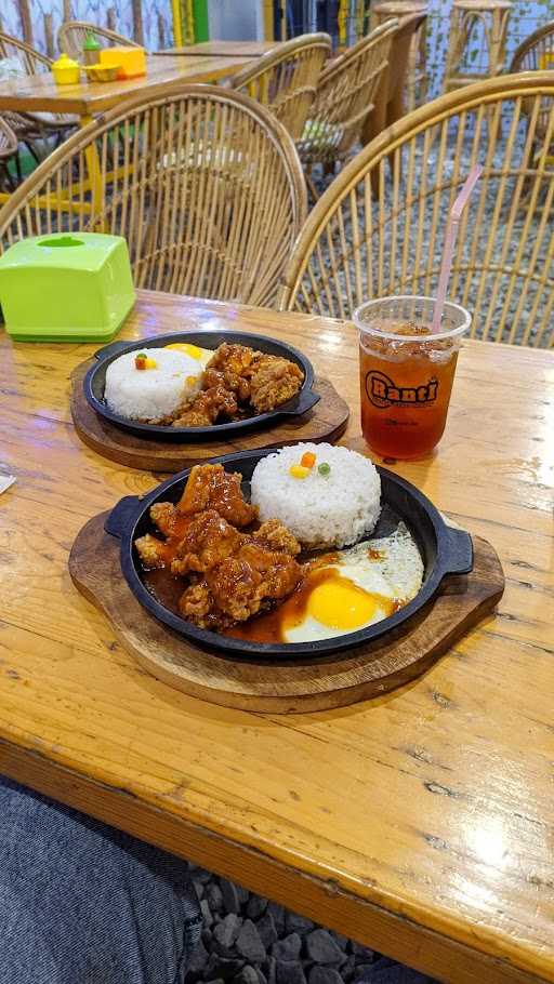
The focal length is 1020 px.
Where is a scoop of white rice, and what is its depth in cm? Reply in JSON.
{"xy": [319, 495], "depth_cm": 68.1}
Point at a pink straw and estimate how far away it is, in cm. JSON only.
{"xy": [452, 242], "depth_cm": 72.3}
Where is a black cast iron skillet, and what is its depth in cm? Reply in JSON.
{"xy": [397, 509], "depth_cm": 70.8}
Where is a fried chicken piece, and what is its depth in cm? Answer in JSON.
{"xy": [252, 580], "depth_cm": 62.6}
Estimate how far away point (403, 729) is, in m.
0.572
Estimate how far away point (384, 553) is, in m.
0.672
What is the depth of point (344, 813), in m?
0.534
